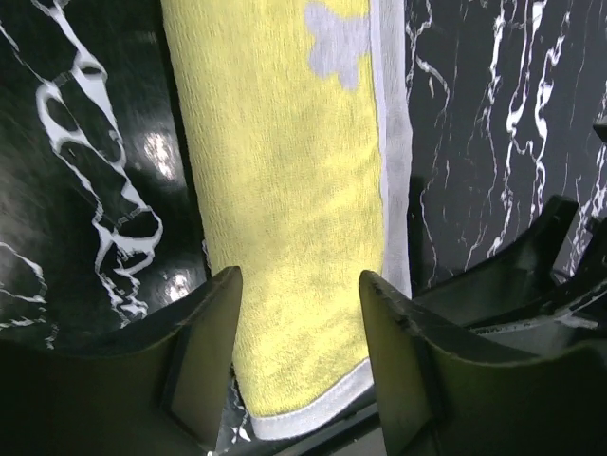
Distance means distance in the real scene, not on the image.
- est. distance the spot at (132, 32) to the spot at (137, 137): 3.9 cm
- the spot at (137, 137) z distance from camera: 14.9 cm
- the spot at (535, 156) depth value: 31.5 cm
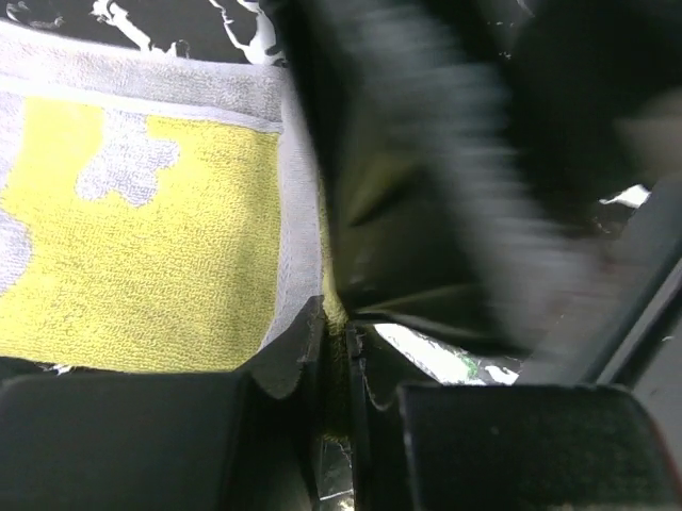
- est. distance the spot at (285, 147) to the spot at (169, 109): 5.3 cm
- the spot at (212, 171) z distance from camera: 17.4 cm
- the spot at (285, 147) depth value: 17.9 cm
